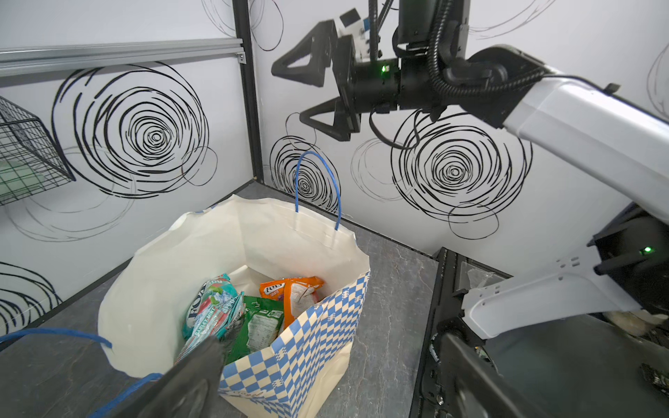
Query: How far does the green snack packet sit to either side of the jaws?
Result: left: 119 millimetres
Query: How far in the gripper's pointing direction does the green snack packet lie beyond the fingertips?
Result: approximately 236 millimetres
